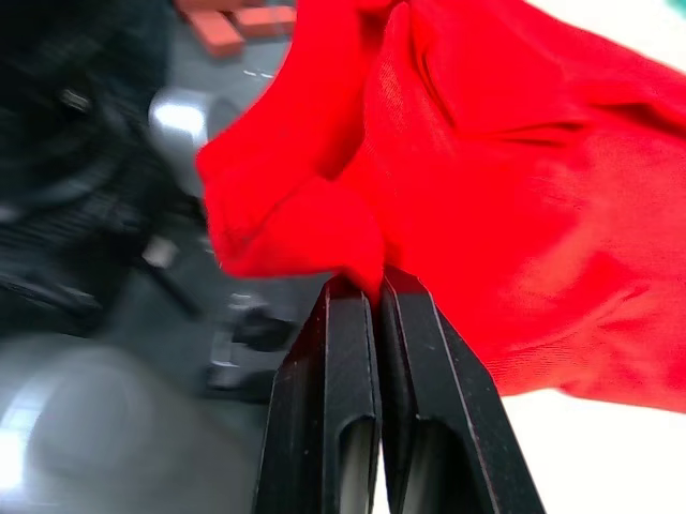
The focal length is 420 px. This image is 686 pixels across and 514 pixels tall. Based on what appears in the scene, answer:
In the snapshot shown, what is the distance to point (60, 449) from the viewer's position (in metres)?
0.22

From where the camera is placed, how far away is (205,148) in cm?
11.8

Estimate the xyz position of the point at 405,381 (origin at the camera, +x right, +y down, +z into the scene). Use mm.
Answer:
(9, 19, 62)

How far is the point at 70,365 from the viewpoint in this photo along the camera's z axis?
238mm

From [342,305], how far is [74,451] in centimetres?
23.0

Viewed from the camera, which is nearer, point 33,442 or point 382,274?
point 382,274

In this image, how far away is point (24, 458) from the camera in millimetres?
208

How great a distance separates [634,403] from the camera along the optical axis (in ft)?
0.52

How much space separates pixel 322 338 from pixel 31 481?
23.0cm

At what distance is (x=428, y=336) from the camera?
6.7cm

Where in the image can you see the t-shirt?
[483,161]

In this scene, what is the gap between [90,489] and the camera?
0.22 m

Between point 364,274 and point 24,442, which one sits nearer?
point 364,274

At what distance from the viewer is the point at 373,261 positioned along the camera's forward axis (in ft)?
0.26

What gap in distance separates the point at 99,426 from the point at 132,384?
28 mm

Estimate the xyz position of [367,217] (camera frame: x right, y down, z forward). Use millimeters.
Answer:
(5, -7, 86)

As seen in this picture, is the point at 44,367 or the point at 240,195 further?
the point at 44,367

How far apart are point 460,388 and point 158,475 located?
0.25 metres
